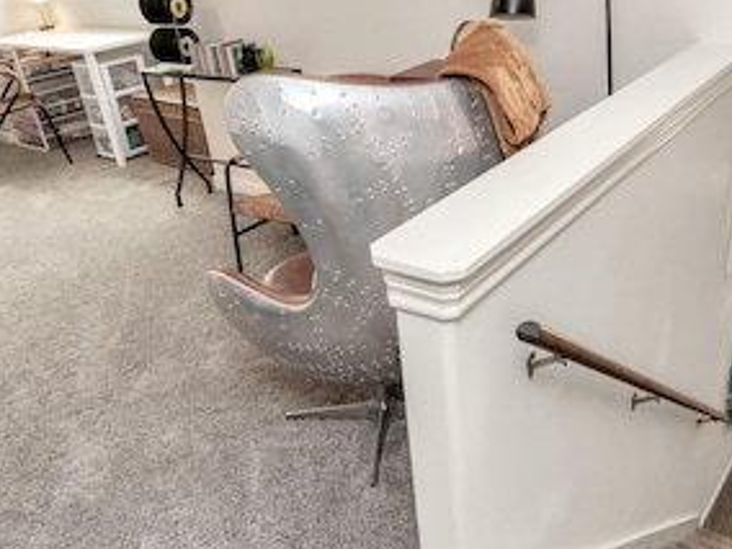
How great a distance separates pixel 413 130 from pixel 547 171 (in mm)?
315

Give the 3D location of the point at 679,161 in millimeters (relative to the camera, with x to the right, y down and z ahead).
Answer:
(899, -318, 2068)

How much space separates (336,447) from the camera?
226cm

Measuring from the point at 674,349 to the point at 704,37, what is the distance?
3.51ft

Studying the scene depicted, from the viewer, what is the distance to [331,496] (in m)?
2.04

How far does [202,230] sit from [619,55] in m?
2.33

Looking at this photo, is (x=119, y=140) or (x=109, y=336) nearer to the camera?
(x=109, y=336)

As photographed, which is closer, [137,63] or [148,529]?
[148,529]

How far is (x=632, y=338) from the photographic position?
2.03 metres

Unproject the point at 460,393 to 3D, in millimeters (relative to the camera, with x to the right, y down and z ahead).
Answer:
(170, 214, 1275)

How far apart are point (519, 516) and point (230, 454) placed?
40.7 inches

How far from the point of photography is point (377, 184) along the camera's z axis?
1.61 meters

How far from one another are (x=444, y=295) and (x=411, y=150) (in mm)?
540

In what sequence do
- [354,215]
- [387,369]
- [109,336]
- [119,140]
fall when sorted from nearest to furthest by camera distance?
[354,215] → [387,369] → [109,336] → [119,140]

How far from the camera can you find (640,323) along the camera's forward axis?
6.79ft

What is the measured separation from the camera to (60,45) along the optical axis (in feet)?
16.8

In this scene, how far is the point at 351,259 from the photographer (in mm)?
1705

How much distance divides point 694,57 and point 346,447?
1651mm

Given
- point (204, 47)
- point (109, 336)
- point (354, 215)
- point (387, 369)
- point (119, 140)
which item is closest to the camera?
point (354, 215)

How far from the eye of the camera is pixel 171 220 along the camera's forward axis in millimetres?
4238

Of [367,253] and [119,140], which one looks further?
[119,140]

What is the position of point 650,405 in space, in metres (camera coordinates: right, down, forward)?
(0.97, 0.45, 2.40)

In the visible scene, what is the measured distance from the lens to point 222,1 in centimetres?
410
